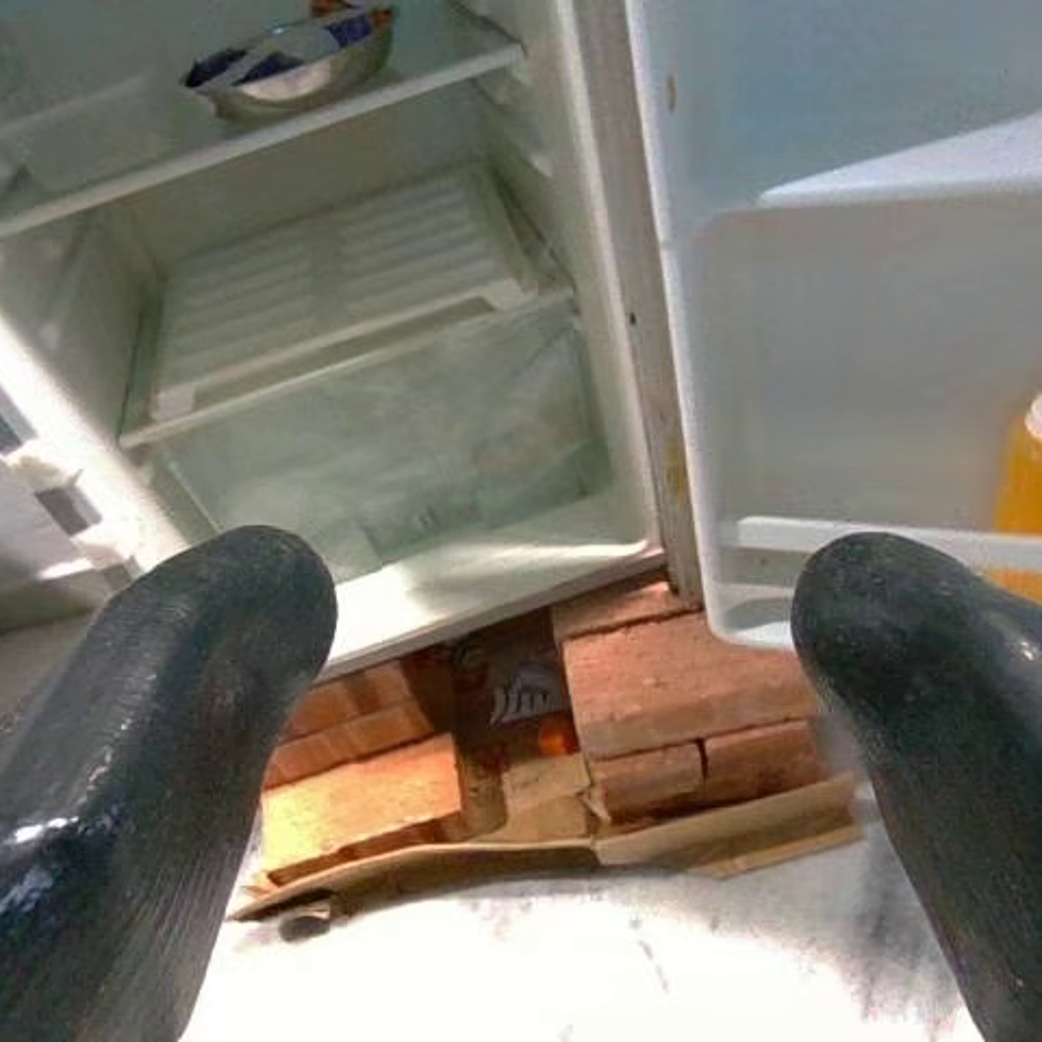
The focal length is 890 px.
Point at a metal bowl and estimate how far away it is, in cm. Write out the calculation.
Pixel: (326, 77)
Opposite edges: (220, 114), (389, 51)
Size in the image = √((389 − 220)² + (114 − 51)²) = 180 px
Actual size ≈ 12.4 cm
Distance = focal length × actual size ÷ size in the image = 890 × 12.4 ÷ 180 = 61.3 cm
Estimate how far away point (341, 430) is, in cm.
75.7
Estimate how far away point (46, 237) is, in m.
0.689
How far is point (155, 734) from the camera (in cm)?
6.3
